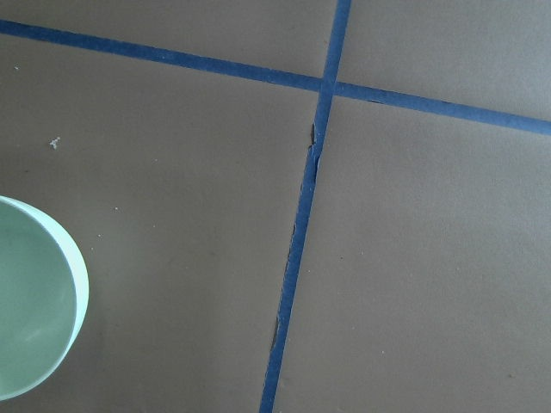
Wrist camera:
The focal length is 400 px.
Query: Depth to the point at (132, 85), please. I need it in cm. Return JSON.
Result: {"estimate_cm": 29.1}
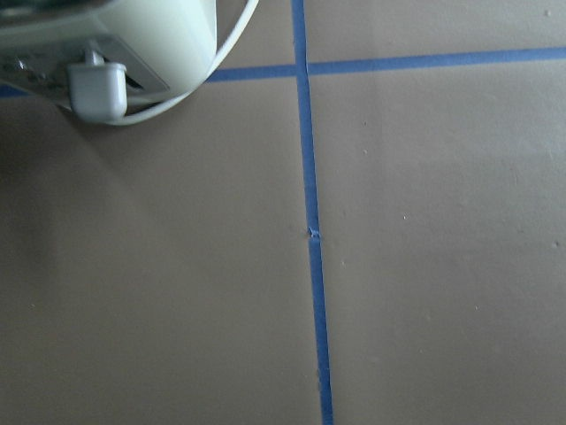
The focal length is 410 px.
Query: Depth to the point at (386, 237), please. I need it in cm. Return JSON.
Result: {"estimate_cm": 34.4}
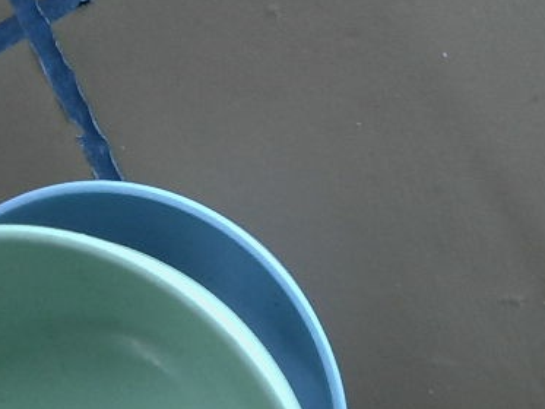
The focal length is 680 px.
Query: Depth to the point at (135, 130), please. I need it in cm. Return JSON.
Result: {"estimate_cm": 24.1}
